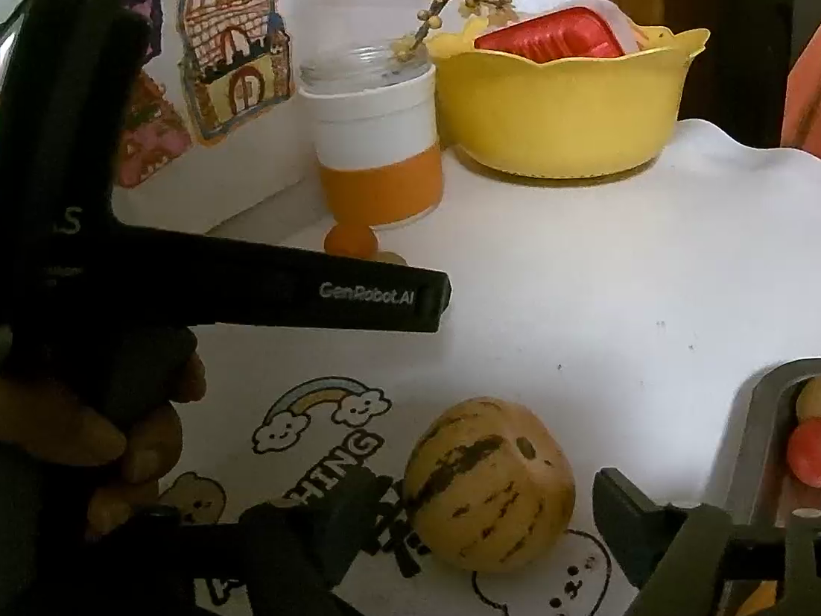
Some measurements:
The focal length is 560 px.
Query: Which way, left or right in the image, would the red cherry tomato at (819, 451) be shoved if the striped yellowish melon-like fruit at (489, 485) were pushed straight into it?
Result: right
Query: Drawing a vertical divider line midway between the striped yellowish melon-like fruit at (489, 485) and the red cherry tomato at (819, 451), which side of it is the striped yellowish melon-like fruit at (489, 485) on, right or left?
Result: left
